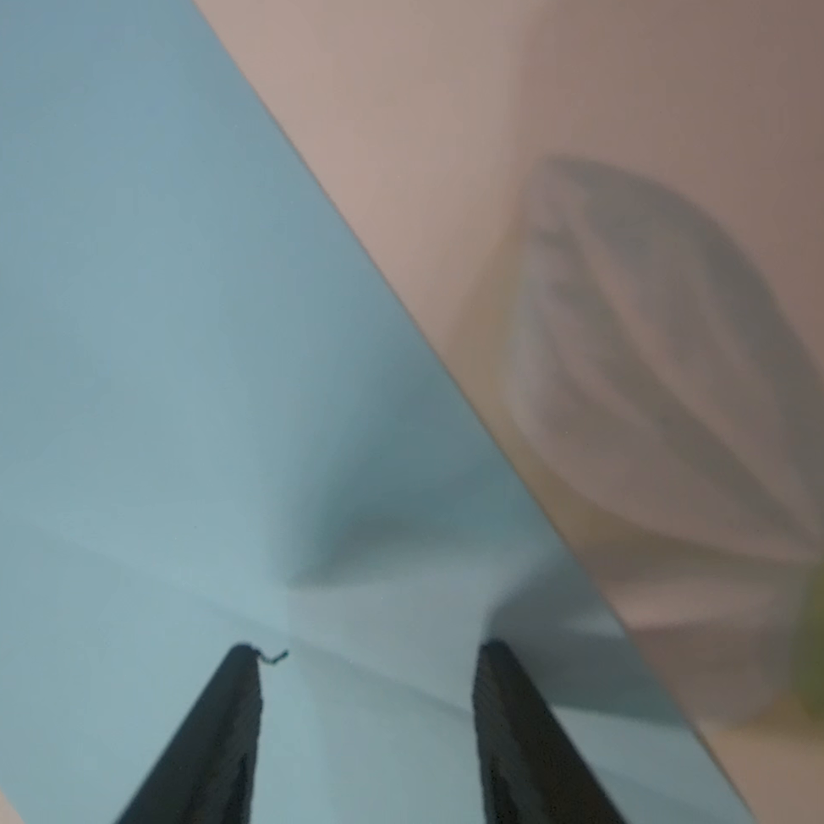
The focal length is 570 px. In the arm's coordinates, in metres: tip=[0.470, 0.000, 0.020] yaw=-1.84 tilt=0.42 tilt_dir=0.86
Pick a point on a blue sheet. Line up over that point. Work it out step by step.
Blue sheet: pixel (96, 336)
Where the gripper would land: (393, 617)
Offset right in the picture ≈ -0.064 m
Offset up in the picture ≈ 0.044 m
Picture right, in the arm's axes = (cos(yaw), sin(yaw)) = (cos(-1.84), sin(-1.84)) = (-0.266, -0.964)
Picture up, in the arm's axes = (-sin(yaw), cos(yaw)) = (0.964, -0.266)
Move = offset right * picture right + offset up * picture up = -0.064 * (-0.266, -0.964) + 0.044 * (0.964, -0.266) = (0.059, 0.050) m
New position = tip + move = (0.470, 0.000) + (0.059, 0.050) = (0.529, 0.050) m
Distance to move = sqrt(0.059^2 + 0.050^2) = 0.077 m
Lined up before moving (within 0.02 m)? 0.077 >= 0.02, so no
